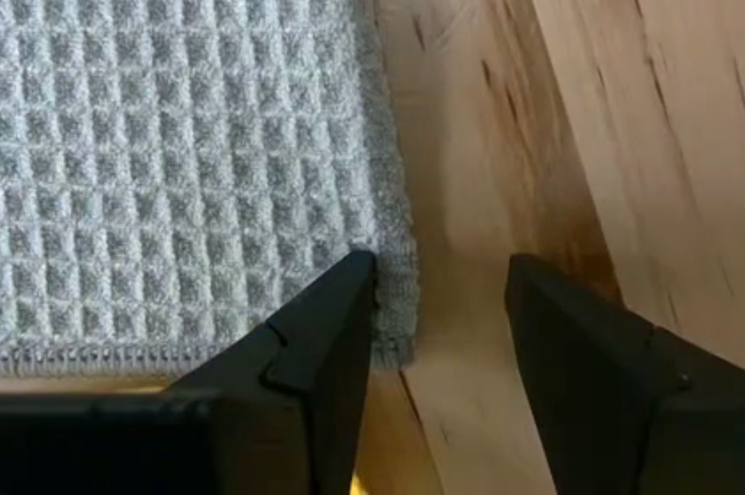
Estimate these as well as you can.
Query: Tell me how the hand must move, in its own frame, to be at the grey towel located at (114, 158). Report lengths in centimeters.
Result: left by 6.0, up by 2.5, back by 0.2
